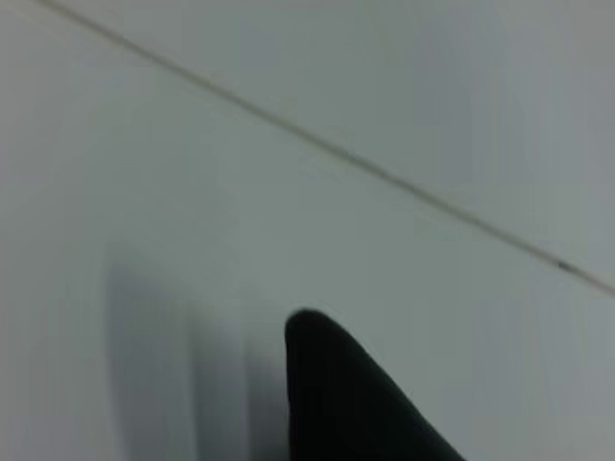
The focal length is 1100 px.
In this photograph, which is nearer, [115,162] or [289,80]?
[115,162]

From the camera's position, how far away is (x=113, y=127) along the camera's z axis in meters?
0.29

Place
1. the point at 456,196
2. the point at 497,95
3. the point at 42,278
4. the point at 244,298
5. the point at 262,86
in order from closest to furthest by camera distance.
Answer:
the point at 42,278 < the point at 244,298 < the point at 262,86 < the point at 456,196 < the point at 497,95

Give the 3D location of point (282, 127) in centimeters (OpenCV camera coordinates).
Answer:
(-0.8, -3.2, 35.0)

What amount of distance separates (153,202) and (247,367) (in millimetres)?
49

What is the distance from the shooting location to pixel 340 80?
39.6 cm

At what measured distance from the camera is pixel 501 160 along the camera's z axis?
470 millimetres

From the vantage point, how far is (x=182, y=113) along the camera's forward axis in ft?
1.03

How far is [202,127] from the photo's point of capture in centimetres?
31.6

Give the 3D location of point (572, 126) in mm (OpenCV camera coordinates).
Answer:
(129, -51, 557)

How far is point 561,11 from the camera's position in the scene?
64.3 cm

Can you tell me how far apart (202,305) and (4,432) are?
0.08 metres

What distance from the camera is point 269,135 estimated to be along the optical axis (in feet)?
1.12

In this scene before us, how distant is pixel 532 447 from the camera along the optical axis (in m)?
0.37

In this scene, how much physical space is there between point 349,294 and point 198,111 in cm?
7.0

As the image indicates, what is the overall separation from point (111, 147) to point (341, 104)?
0.415ft

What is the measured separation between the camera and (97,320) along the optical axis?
0.24m

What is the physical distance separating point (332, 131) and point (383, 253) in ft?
0.15

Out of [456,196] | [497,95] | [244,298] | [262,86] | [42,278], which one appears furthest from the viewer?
[497,95]

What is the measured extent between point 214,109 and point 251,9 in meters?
0.06

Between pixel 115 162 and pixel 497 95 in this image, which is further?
pixel 497 95

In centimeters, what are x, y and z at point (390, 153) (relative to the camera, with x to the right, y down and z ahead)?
(3.0, -2.7, 39.9)

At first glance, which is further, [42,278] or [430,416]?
[430,416]
